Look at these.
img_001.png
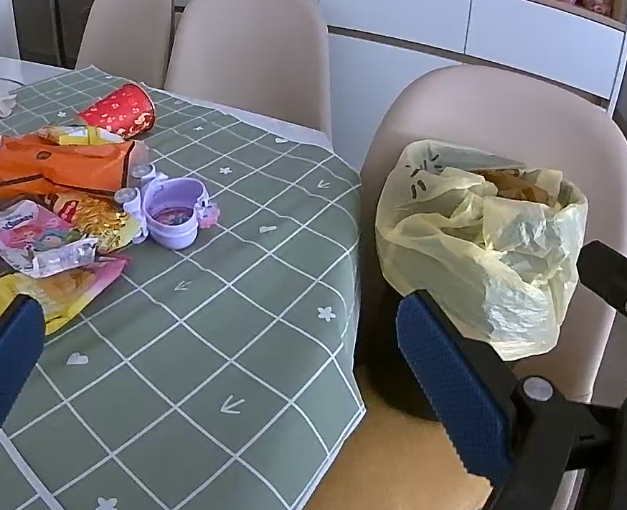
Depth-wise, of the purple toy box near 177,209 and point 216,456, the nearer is point 216,456.
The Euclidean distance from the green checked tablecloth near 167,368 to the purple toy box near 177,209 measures 14.5 centimetres.
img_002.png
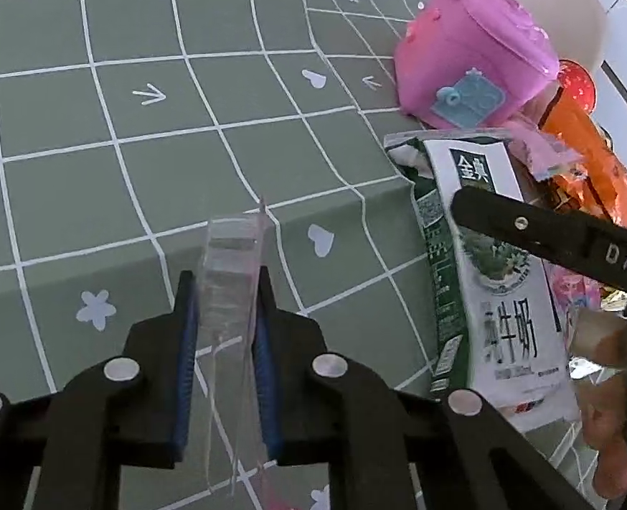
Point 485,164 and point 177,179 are 16.4 centimetres apart.
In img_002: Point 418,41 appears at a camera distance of 25.4 centimetres.
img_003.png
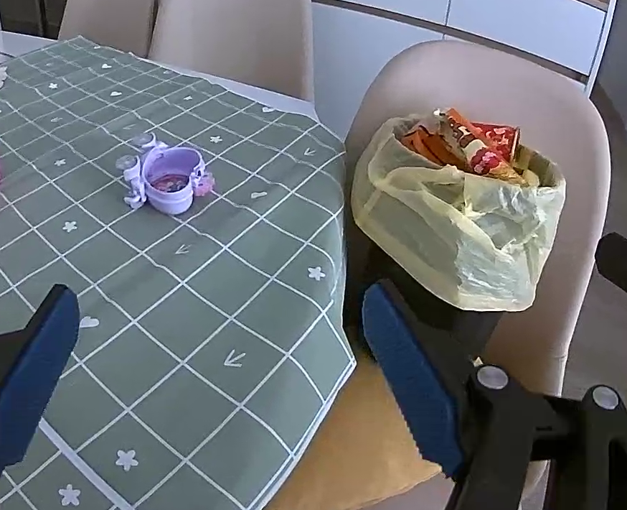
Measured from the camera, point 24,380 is 7.2 centimetres away.
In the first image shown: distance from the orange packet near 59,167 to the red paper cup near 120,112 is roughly 15.5 centimetres
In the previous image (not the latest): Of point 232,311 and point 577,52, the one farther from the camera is point 577,52.
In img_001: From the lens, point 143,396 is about 25.4 centimetres away.
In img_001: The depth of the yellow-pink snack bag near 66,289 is 27.7 centimetres.
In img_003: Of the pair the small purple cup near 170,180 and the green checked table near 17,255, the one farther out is the small purple cup.
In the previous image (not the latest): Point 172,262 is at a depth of 15.9 centimetres.
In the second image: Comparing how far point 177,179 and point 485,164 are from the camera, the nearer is point 177,179.
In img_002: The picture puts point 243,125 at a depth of 20.4 centimetres.
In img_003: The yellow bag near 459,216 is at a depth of 37.7 centimetres.
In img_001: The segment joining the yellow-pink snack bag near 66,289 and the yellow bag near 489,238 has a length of 33.2 centimetres.
